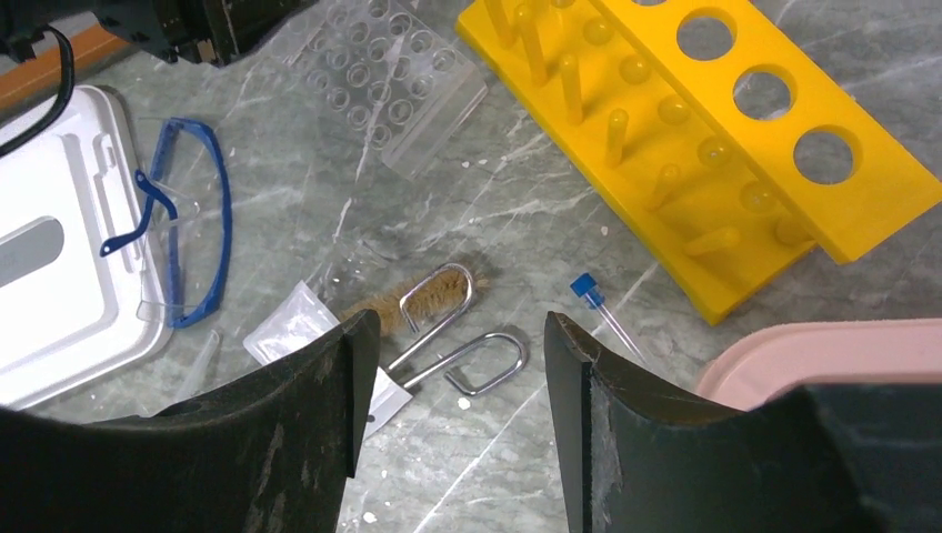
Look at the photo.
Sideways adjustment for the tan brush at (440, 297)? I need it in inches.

0.7 inches left

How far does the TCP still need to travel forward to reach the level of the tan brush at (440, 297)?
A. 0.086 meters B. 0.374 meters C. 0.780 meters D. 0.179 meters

A

